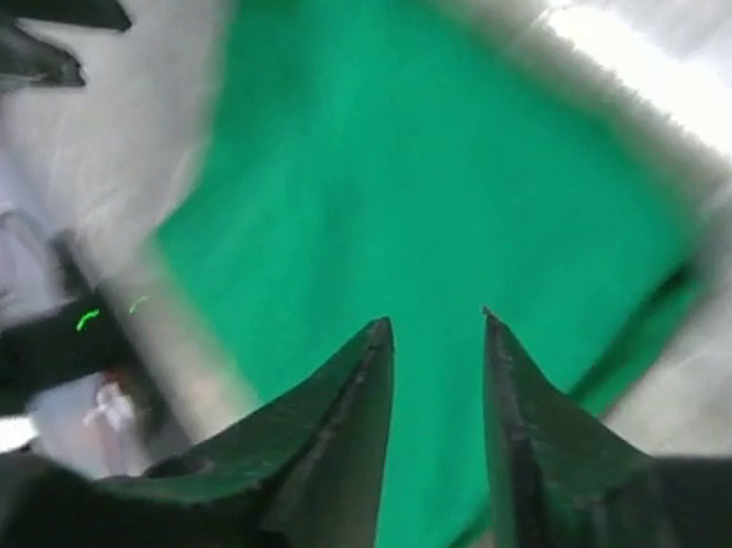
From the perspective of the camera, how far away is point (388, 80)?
0.215 metres

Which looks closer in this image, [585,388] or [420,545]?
[585,388]

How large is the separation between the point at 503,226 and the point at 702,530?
0.167 metres

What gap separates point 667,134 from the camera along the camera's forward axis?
0.169 m

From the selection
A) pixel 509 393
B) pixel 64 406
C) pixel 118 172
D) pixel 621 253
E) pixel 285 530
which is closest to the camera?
pixel 285 530

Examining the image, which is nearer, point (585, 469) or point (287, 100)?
point (585, 469)

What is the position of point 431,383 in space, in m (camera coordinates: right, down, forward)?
(0.022, 0.036, 0.234)

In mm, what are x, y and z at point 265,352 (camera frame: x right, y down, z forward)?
(-39, 31, 295)

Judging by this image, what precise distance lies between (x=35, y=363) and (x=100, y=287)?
79 mm

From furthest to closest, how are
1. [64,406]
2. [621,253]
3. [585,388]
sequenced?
1. [64,406]
2. [585,388]
3. [621,253]

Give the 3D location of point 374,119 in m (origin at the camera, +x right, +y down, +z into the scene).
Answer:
(0.003, -0.049, 0.223)

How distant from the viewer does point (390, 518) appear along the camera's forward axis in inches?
10.65

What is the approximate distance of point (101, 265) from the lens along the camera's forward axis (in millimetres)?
603

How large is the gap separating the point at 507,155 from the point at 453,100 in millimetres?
24

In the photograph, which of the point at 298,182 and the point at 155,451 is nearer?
the point at 298,182

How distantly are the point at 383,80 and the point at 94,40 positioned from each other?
0.327m

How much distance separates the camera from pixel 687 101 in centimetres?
16.2

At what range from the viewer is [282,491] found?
0.070m

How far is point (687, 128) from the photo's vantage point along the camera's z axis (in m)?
0.164

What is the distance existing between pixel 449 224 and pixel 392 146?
0.032 m

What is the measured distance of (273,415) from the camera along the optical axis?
0.318 ft

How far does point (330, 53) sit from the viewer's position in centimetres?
23.2

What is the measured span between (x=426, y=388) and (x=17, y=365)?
438 mm
